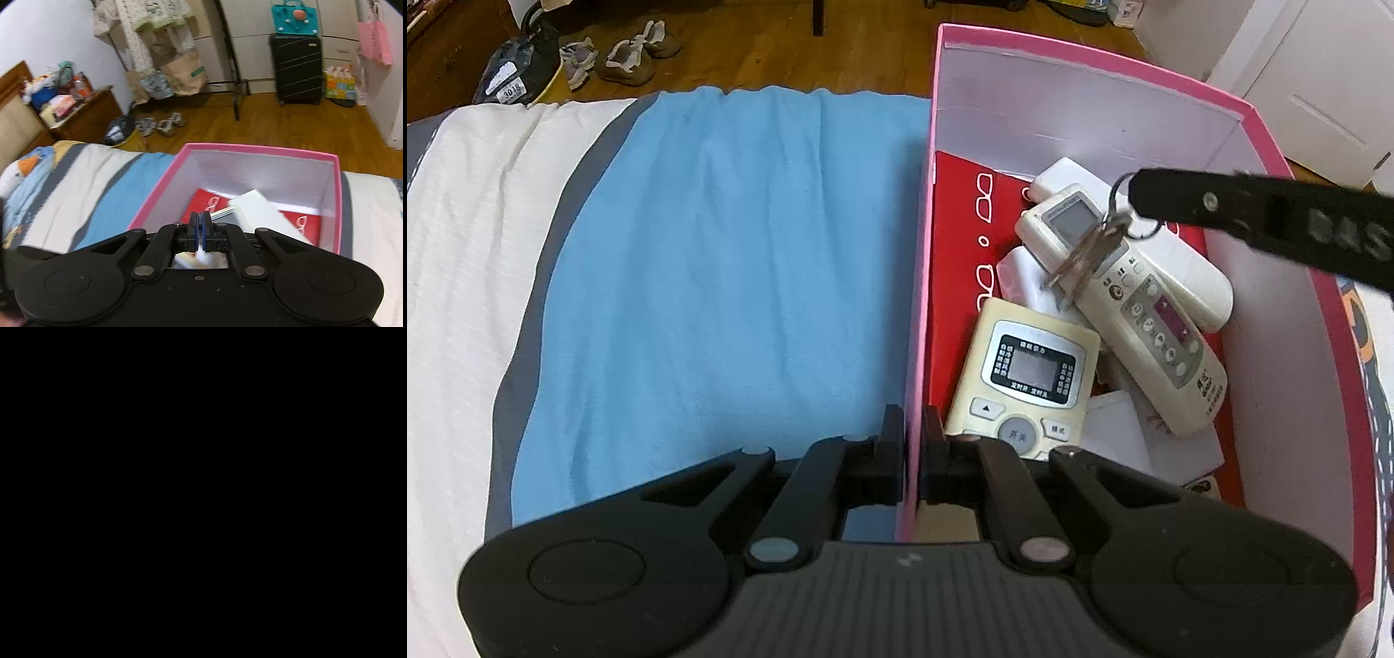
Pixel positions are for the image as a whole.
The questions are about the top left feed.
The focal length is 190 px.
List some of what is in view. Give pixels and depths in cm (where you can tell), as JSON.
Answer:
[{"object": "wooden nightstand", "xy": [83, 111], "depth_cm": 87.5}, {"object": "black suitcase", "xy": [297, 68], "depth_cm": 96.7}, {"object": "plush toy", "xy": [18, 173]}, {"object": "box", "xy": [262, 147]}]

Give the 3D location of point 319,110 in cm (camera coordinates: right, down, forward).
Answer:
(87.2, -47.2, 108.6)

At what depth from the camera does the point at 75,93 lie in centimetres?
85.9

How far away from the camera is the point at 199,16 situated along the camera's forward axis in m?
1.074

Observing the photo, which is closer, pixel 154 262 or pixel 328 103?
pixel 154 262

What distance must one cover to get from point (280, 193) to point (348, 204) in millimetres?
129

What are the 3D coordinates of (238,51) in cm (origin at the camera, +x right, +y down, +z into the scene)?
(29.8, -94.1, 116.8)

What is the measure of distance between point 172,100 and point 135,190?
5.085ft

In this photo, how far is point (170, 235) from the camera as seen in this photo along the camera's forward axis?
8.6 cm

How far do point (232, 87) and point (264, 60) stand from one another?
0.409 metres

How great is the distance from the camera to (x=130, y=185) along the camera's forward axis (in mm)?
425

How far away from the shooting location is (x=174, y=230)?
93 millimetres

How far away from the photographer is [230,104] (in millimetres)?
1403

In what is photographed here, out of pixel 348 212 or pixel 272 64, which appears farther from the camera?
pixel 272 64

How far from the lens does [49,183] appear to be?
0.575 meters

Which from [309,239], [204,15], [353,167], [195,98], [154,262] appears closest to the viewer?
[154,262]

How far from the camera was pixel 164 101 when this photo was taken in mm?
1763

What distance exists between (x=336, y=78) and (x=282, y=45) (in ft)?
1.729
